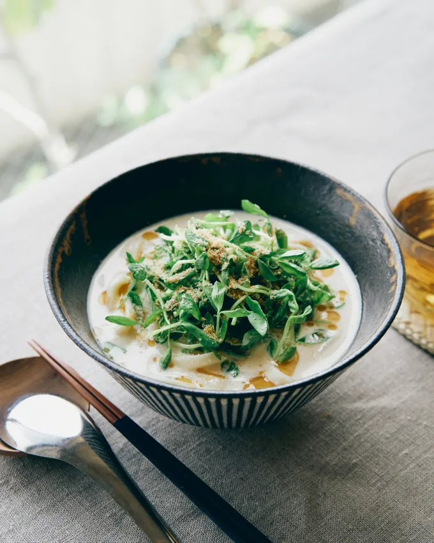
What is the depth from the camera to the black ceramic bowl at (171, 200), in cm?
50.2
